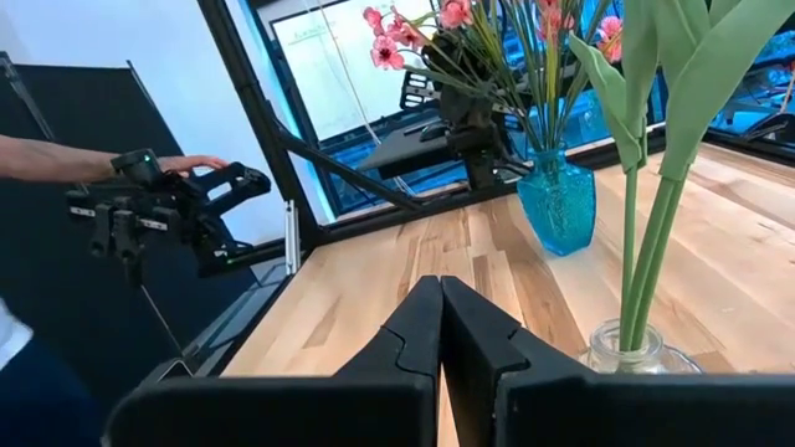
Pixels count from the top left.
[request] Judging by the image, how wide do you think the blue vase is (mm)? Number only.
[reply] 79
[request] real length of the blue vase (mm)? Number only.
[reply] 124
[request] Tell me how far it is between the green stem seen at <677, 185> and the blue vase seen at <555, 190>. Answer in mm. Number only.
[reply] 303
